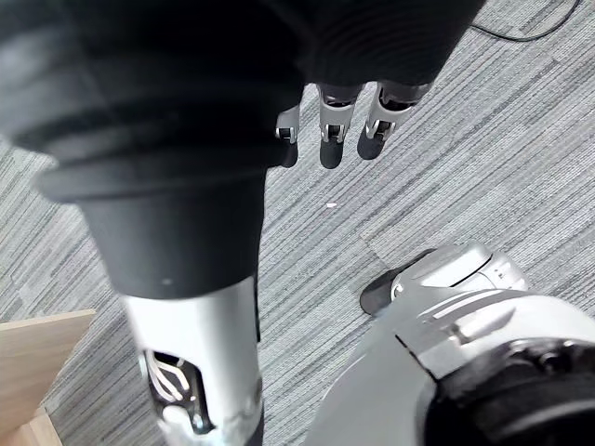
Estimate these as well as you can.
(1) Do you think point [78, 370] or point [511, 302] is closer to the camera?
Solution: Point [511, 302]
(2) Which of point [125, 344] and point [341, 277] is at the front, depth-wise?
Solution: Point [341, 277]
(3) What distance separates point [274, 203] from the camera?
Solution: 25.7 in
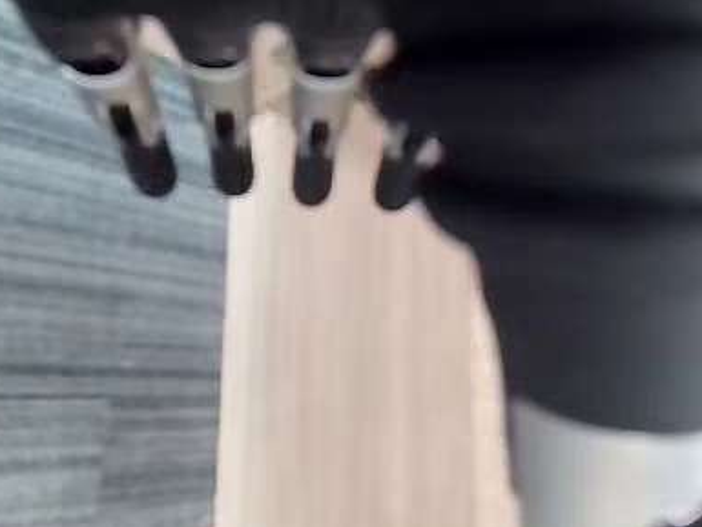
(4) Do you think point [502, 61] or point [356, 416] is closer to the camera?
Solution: Point [502, 61]
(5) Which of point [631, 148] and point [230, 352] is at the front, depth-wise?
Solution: Point [631, 148]
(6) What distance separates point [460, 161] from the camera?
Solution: 2.5 in
